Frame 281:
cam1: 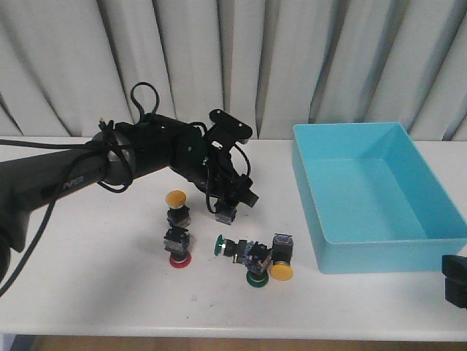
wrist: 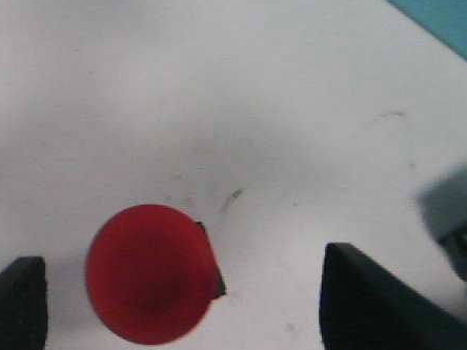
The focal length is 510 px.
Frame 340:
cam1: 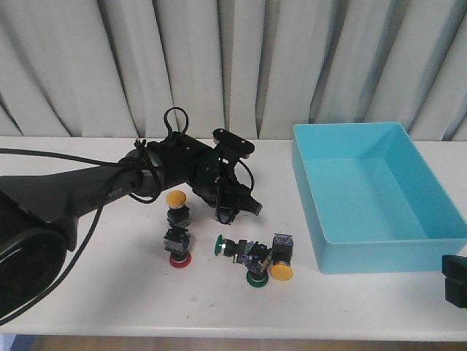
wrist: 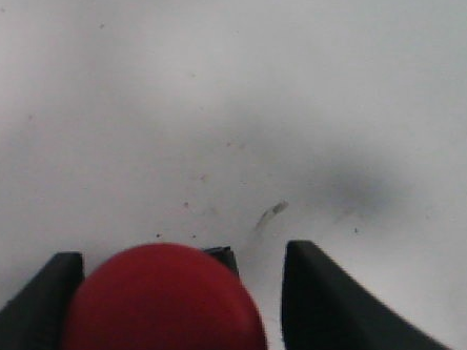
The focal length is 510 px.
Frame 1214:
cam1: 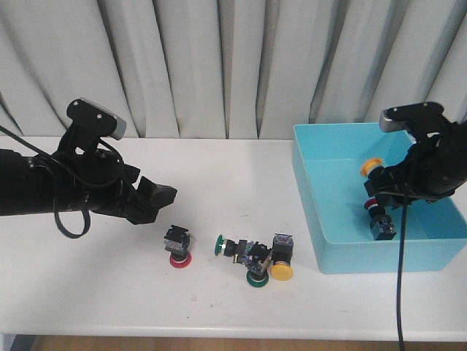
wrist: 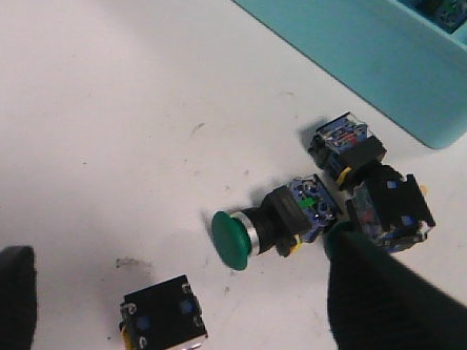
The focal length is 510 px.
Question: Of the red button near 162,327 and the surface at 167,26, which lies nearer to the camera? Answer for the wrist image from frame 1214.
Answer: Pretty sure it's the red button near 162,327.

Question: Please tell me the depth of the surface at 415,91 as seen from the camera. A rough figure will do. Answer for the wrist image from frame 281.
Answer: I'd say 9 inches.

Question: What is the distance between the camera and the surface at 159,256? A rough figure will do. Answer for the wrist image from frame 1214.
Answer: Somewhere near 13 inches.

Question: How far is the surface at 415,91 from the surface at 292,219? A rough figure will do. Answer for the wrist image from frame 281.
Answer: I get 3 inches.

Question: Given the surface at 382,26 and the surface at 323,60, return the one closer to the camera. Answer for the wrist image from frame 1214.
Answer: The surface at 382,26, it seems.

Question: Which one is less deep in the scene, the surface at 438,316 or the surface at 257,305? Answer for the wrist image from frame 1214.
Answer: The surface at 438,316, by the look of it.

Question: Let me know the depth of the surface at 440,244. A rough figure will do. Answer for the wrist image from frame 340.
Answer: The surface at 440,244 sits about 7 inches away.

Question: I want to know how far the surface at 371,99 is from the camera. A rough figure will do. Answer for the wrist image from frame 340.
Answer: It's roughly 7 inches from the lens.

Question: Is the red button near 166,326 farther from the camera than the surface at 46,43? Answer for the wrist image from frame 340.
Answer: No.

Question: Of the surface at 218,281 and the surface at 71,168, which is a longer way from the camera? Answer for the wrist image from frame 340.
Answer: The surface at 71,168 lies farther out.

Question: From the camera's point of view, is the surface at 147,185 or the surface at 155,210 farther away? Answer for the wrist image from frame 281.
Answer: The surface at 147,185 is further away.

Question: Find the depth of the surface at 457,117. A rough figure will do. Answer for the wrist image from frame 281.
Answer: 9 inches.

